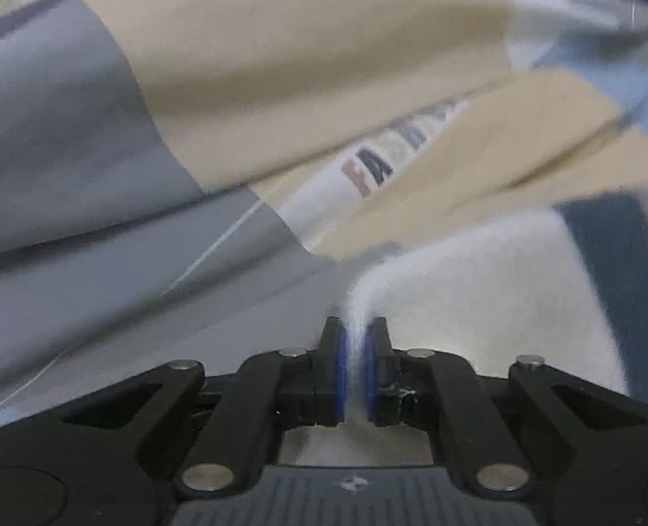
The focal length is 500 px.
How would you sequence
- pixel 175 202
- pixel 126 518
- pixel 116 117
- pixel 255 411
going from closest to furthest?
pixel 126 518
pixel 255 411
pixel 116 117
pixel 175 202

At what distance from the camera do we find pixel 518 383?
9.0cm

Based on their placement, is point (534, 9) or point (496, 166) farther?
point (534, 9)

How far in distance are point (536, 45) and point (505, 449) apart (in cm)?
34.7

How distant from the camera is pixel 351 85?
236mm

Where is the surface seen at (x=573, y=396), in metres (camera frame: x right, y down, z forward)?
(0.047, 0.027, 0.085)

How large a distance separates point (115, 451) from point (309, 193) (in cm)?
17.5

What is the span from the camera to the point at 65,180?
0.17 m

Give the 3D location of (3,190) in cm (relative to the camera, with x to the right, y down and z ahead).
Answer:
(-11.8, -2.3, 15.3)

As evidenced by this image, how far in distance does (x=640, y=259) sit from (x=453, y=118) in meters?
0.15

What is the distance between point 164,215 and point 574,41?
0.35 meters

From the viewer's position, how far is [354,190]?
0.23 m

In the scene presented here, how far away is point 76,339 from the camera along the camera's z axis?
0.17m

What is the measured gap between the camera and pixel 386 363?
0.367ft

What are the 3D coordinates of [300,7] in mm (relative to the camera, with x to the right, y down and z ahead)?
(-11, -110, 196)

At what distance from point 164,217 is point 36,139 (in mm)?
67

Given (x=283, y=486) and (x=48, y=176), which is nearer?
(x=283, y=486)

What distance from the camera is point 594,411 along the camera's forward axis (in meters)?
0.08

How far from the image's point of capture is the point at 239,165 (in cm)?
21.4

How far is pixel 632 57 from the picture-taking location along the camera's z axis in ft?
1.23

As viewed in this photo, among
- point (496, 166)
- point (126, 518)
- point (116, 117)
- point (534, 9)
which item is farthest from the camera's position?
point (534, 9)

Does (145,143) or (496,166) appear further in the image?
(496,166)
